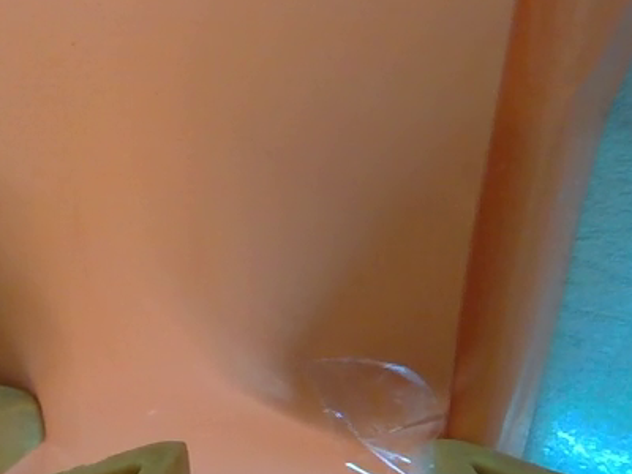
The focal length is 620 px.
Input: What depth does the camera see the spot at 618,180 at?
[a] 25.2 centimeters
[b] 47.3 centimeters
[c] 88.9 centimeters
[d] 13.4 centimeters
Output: d
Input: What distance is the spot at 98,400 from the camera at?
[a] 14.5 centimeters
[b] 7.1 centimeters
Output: a
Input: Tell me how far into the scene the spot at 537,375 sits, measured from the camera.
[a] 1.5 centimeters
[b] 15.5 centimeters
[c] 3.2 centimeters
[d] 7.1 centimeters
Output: b
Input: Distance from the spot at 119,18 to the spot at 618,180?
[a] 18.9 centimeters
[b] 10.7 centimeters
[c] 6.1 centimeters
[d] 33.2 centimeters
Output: b
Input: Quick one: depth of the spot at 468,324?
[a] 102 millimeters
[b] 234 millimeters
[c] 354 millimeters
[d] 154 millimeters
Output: a
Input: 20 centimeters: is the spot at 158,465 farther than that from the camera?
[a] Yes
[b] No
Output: b
